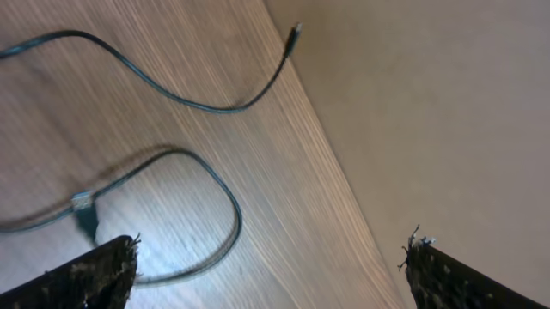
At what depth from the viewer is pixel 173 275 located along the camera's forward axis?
28.7cm

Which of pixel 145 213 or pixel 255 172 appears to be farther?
pixel 255 172

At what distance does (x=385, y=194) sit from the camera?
0.386 m

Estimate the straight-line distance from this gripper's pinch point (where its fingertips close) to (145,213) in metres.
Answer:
0.223

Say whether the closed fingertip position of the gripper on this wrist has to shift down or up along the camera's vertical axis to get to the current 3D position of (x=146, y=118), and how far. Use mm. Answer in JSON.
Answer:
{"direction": "up", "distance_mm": 70}

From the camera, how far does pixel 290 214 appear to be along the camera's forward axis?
0.368 m

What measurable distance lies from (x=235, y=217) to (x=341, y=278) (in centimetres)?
20.0

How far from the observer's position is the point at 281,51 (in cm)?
37.4

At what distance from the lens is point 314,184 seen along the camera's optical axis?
393 millimetres

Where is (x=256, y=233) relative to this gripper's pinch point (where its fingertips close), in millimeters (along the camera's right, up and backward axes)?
(-23, -63, -245)

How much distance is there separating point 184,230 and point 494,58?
324mm

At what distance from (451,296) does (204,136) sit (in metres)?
0.276

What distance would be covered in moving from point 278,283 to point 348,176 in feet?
0.595

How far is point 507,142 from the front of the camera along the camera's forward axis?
0.248 m

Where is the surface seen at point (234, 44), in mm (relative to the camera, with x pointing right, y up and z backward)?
(-51, 134, -337)

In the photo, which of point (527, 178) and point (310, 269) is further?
point (310, 269)

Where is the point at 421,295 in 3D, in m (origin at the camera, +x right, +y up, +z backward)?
(0.046, -0.044, -0.087)

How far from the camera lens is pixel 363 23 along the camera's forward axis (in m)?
0.286

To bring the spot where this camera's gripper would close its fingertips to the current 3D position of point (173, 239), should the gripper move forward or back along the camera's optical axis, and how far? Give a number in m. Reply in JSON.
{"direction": "forward", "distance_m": 0.194}

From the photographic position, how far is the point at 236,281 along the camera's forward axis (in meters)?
0.323

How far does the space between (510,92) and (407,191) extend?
164 mm

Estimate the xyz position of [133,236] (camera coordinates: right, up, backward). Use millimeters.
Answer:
(-138, -79, -269)

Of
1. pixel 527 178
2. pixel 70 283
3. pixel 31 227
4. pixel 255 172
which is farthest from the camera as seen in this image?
pixel 255 172

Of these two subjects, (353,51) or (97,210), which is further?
(353,51)

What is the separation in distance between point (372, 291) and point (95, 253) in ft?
1.525

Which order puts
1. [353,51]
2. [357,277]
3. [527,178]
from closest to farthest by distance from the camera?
[527,178] < [353,51] < [357,277]

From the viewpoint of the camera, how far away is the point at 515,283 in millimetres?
313
